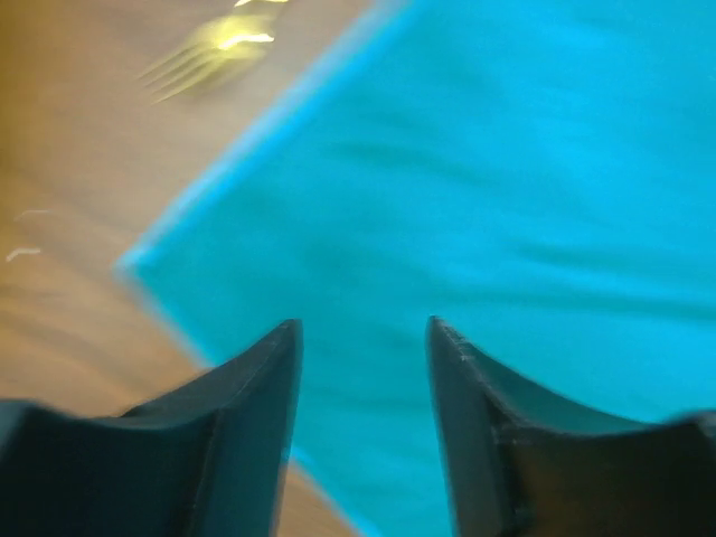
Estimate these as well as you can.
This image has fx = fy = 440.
1. How much distance separates the camera from the spot at [309, 246]?
About 0.258 m
2. Determine whether the spot at [191, 81] or the spot at [220, 410] is closer to the camera.
The spot at [220, 410]
3. Determine whether the spot at [239, 130] is positioned at a distance of less than 0.4 m from the camera. Write 1 for yes and 0 for no.
1
4. Is the gap between the camera and the spot at [253, 160] smaller than 0.6 m? Write 1 for yes and 0 for no.
1
5. Tell me the distance from the viewpoint to the spot at [323, 311].
About 0.263 m
6. The spot at [141, 299] — depth?
About 0.272 m
